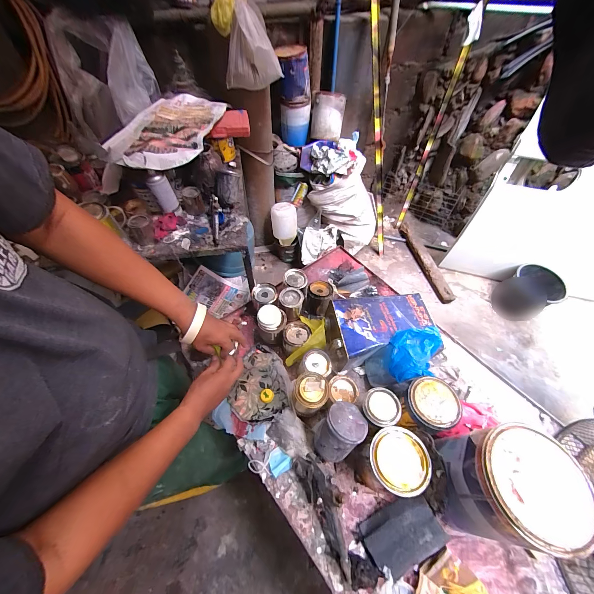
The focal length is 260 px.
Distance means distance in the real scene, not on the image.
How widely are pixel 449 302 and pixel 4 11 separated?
2468 mm

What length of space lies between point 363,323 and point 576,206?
158.9cm

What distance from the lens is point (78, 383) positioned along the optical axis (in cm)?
31.0

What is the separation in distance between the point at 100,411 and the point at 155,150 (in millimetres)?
832

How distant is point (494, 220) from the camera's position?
1588 mm

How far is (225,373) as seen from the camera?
55.5 centimetres

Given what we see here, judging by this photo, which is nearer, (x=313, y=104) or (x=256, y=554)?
(x=256, y=554)

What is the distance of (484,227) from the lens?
5.391 feet

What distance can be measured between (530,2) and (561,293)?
1543 mm

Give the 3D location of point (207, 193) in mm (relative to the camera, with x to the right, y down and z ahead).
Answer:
(-335, -388, 990)

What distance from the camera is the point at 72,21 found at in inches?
40.41

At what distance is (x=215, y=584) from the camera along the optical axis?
95.0cm

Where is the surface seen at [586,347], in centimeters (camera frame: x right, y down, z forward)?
(182.5, 31.9, 166.2)

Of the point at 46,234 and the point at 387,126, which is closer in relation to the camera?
the point at 46,234

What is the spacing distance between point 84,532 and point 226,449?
0.45 meters

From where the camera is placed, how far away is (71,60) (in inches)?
42.44

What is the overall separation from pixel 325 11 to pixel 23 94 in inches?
53.38

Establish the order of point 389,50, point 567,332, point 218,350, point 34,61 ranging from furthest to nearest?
1. point 567,332
2. point 389,50
3. point 34,61
4. point 218,350

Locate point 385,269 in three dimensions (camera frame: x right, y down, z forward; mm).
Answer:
(643, -203, 1911)

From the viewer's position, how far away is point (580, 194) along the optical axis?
133.1cm

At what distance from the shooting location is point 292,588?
0.92 metres

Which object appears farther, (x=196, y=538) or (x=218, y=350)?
(x=196, y=538)

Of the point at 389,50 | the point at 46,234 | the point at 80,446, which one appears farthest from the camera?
the point at 389,50
